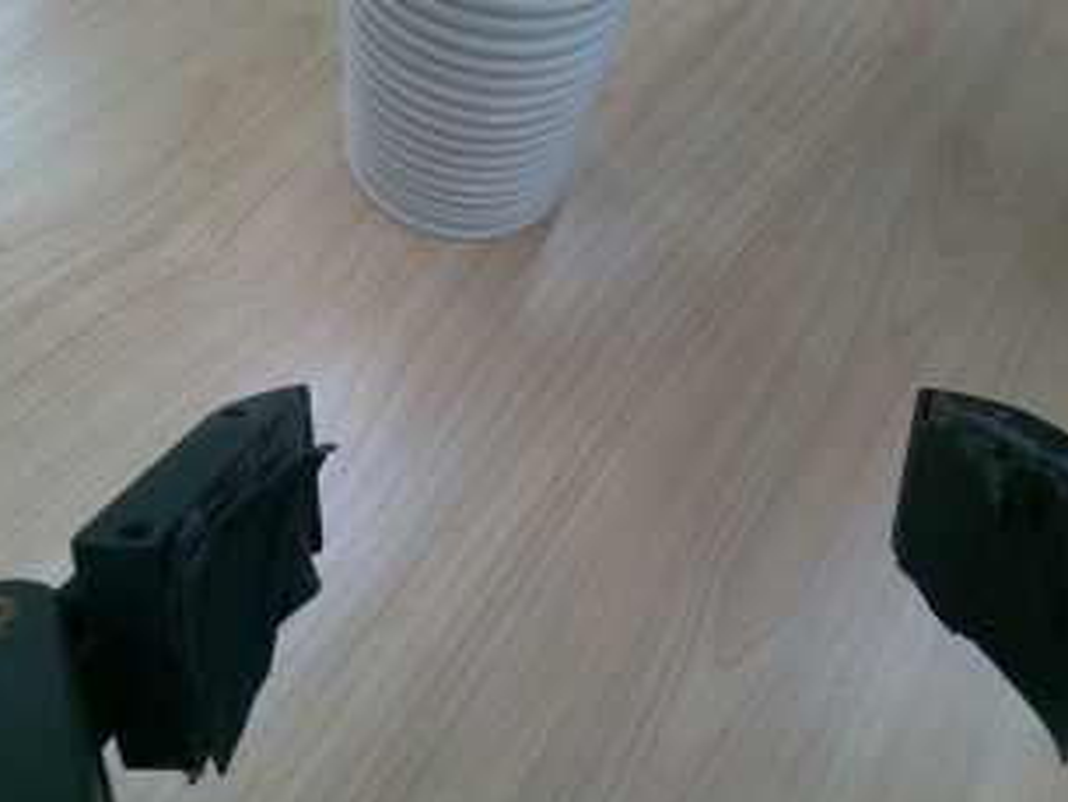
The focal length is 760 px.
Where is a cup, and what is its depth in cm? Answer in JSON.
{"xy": [474, 75], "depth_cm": 17.6}
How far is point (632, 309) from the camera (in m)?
0.235
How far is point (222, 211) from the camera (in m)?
0.219
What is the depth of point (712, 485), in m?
0.217
